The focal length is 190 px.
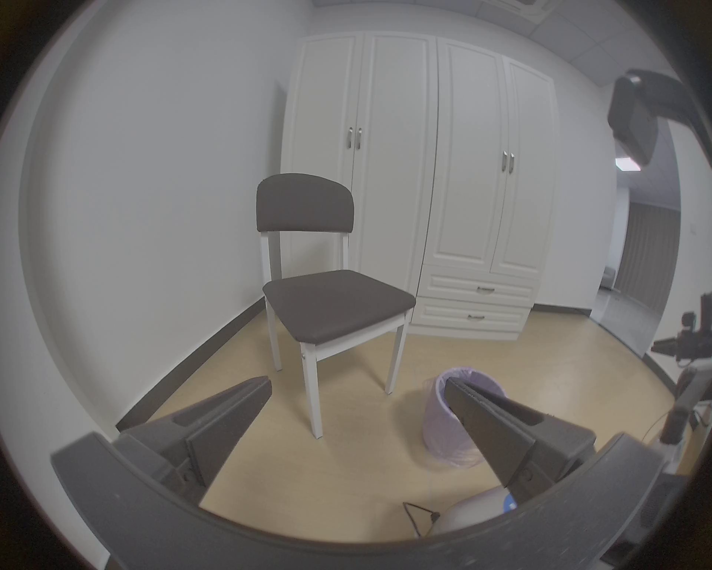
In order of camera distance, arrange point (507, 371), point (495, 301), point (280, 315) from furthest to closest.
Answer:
point (495, 301), point (507, 371), point (280, 315)

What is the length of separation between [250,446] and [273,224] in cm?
73.1

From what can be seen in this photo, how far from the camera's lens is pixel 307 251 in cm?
103.3

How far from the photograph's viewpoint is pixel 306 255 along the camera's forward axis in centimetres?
104.2

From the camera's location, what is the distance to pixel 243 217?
38.34 inches

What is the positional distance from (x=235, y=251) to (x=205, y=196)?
34.1 cm

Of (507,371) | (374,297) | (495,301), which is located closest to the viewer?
(374,297)

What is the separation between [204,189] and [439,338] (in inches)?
58.37

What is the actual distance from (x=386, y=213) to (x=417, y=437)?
37.76 inches

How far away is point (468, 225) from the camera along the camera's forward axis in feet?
2.875

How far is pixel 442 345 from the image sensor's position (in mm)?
1039

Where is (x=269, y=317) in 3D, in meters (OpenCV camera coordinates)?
(-0.322, 0.116, 0.689)

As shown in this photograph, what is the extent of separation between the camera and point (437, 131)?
0.734m

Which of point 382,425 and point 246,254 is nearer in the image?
point 382,425

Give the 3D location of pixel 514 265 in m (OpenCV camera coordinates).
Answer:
(0.912, -0.117, 0.899)

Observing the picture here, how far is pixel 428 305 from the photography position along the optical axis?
3.478 ft

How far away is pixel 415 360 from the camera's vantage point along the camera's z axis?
36.34 inches

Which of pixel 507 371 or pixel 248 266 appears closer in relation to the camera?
pixel 507 371

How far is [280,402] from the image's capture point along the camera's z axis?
64.5 centimetres

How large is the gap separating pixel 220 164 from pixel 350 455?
130.7cm

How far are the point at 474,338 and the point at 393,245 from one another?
0.805m

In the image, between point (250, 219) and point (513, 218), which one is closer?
point (513, 218)

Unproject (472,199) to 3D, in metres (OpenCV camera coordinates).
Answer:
(0.592, -0.438, 0.827)
